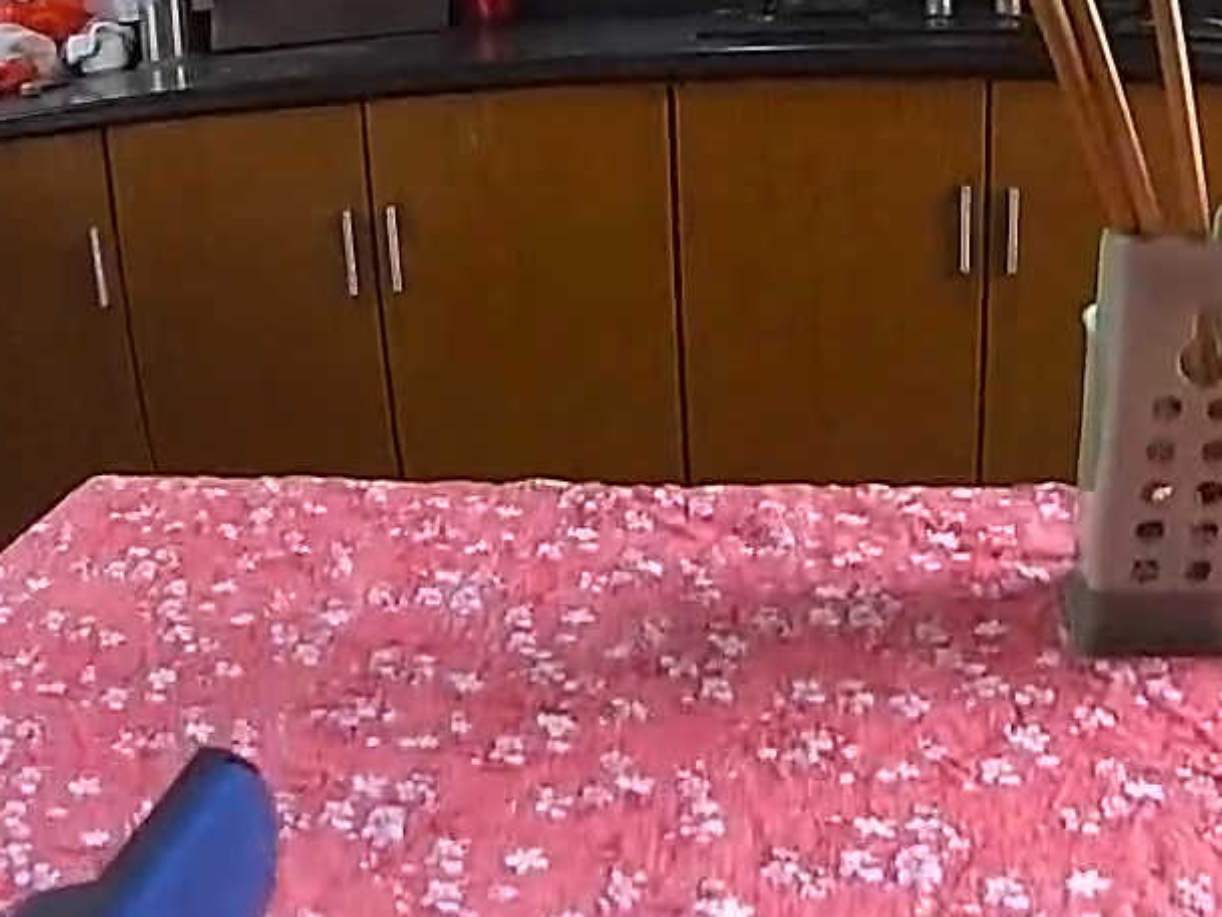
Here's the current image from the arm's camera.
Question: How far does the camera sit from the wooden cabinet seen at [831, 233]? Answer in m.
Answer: 1.444

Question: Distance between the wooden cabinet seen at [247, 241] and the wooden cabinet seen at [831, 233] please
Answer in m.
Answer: 0.725

